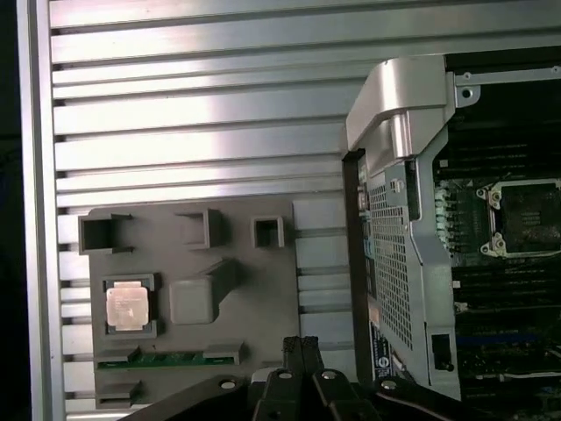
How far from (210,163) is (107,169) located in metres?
0.115

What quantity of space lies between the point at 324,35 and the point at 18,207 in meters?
1.298

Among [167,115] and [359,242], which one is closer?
[359,242]

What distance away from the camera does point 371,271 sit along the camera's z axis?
32.0 cm

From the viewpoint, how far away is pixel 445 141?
0.689 feet

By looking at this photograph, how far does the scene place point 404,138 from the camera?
20.2cm

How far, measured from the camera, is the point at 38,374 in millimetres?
370

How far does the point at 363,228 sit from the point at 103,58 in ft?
1.099

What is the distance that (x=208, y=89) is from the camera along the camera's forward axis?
1.224 ft

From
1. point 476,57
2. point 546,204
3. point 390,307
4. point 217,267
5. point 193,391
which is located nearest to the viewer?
point 193,391

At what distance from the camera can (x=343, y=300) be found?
14.27 inches

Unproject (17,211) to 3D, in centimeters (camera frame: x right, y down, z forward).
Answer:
(-92.8, -1.2, 121.8)

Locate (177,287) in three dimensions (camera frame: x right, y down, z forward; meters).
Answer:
(-0.065, 0.046, 0.222)

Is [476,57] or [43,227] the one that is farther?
[43,227]

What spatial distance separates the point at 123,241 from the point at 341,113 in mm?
268

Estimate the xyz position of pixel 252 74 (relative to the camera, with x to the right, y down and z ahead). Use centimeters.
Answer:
(-2.9, -15.1, 37.1)

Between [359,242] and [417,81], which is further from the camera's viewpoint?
[359,242]

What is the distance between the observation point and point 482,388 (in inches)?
10.80

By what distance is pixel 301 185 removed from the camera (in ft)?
1.204

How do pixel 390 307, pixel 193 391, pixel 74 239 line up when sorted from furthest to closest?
pixel 74 239 > pixel 390 307 > pixel 193 391

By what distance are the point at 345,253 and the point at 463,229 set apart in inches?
4.58

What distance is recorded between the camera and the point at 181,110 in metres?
0.374
